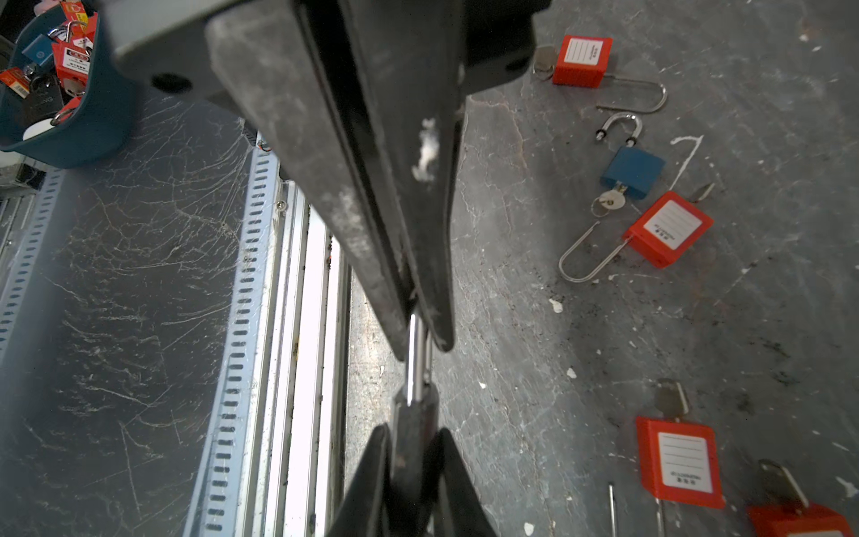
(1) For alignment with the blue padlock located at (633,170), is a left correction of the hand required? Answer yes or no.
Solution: no
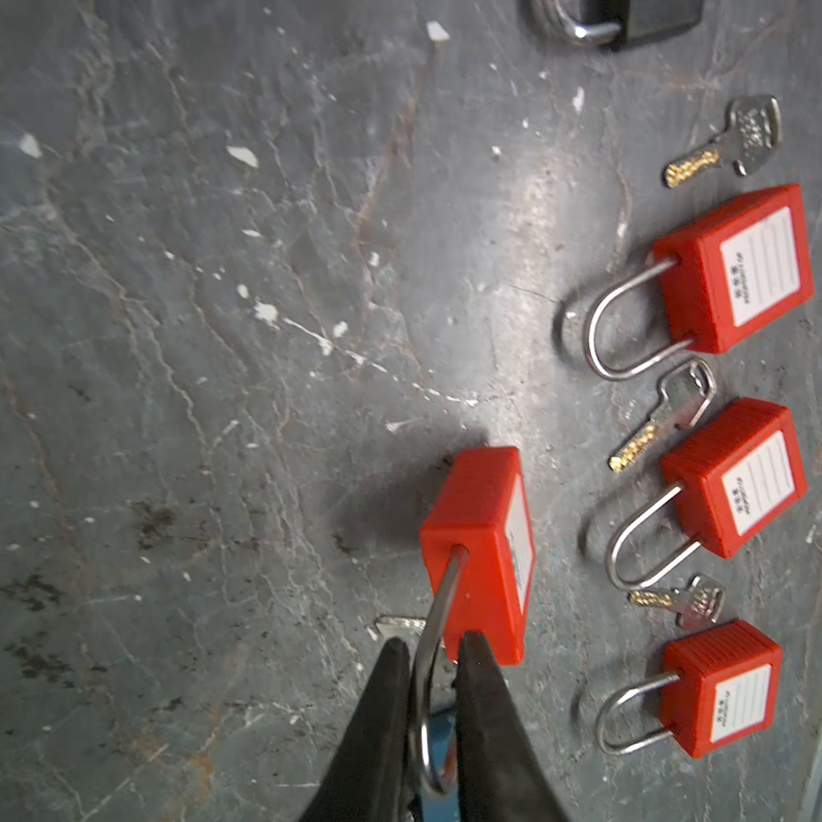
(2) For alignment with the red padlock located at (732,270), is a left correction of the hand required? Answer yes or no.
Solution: no
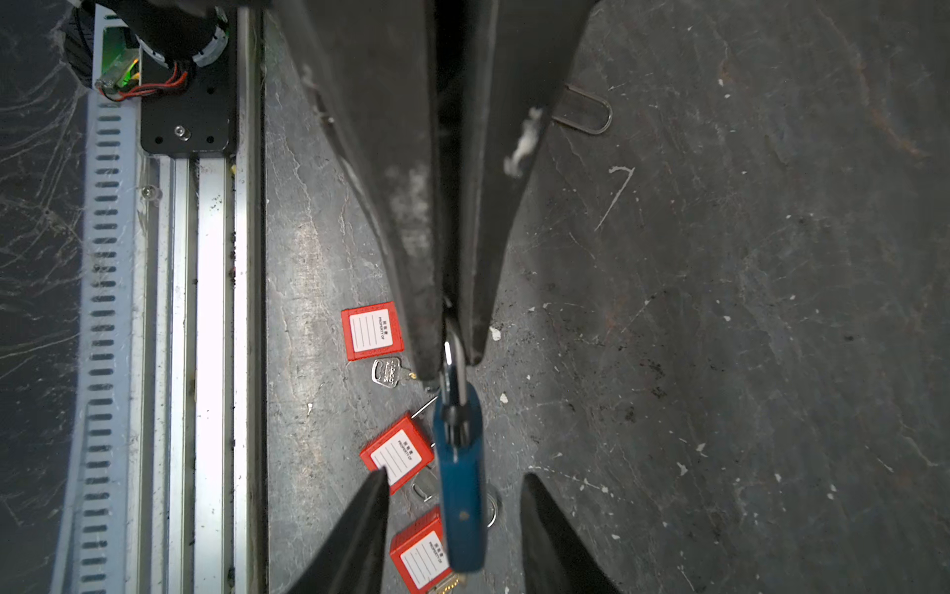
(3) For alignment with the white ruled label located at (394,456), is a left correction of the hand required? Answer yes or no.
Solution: yes
